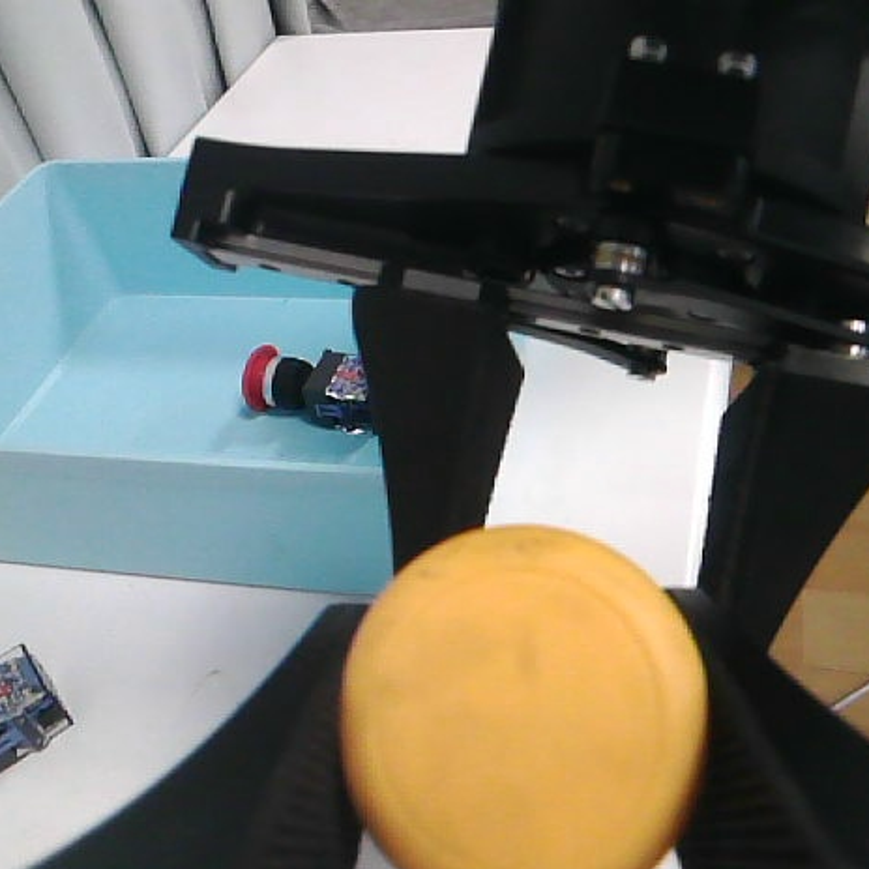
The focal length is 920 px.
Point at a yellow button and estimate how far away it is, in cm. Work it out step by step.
Location: (525, 701)
Endpoints: (341, 712), (705, 712)
Span in the image = 705 − 341 = 364 px
Actual span ≈ 3.6 cm
Distance = focal length × actual span / span in the image = 920 × 3.6 / 364 = 9.1 cm
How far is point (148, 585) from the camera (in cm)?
44.9
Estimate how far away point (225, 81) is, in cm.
86.7
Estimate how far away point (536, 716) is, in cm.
9.0
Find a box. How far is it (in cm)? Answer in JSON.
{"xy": [79, 373], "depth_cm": 57.1}
